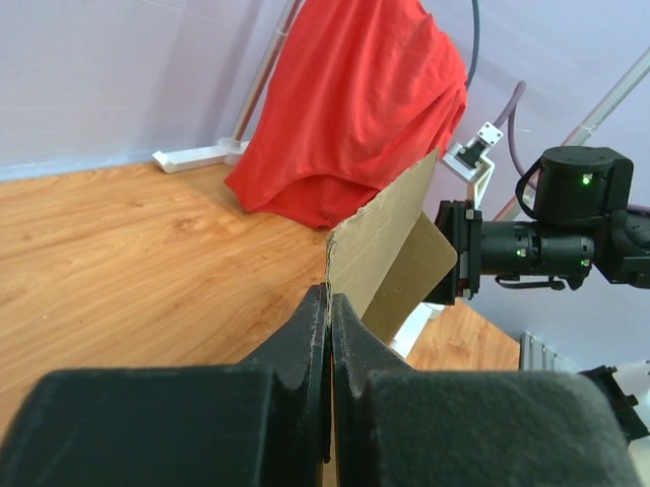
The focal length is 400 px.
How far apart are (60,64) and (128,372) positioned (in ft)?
1.889

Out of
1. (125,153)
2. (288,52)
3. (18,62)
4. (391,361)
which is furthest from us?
(125,153)

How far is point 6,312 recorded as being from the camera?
0.361 metres

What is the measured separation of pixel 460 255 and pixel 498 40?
0.521m

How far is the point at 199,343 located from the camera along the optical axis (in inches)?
17.16

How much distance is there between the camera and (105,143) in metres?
0.589

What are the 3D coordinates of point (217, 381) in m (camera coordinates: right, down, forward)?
(-0.010, 0.011, 0.033)

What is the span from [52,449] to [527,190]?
1.517 feet

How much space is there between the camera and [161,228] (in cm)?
54.8

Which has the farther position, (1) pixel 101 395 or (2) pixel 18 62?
(2) pixel 18 62

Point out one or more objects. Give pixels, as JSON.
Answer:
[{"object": "paper box", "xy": [384, 249]}]

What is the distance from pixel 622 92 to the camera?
1.634 feet

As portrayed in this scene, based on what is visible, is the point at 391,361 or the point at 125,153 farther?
the point at 125,153

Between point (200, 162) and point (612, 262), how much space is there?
0.629 m

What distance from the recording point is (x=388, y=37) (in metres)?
0.555

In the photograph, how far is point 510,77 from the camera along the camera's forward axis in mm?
709

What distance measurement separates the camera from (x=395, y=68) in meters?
0.589

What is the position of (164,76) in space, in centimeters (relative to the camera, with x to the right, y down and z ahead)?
(-25.6, -26.1, 60.2)
